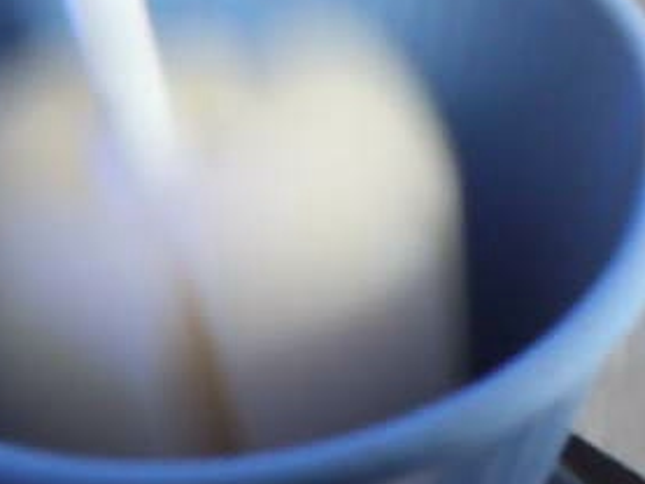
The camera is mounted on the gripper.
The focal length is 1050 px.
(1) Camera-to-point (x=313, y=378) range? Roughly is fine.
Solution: 11 centimeters.
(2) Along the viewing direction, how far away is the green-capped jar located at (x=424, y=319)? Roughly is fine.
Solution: I can't answer that: there isn't a green-capped jar in the photo.
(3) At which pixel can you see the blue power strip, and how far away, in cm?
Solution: I can't answer that: there isn't a blue power strip in the photo.
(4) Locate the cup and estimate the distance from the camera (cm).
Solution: (x=573, y=61), 9 centimeters
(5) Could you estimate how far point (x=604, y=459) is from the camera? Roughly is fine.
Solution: 12 centimeters.
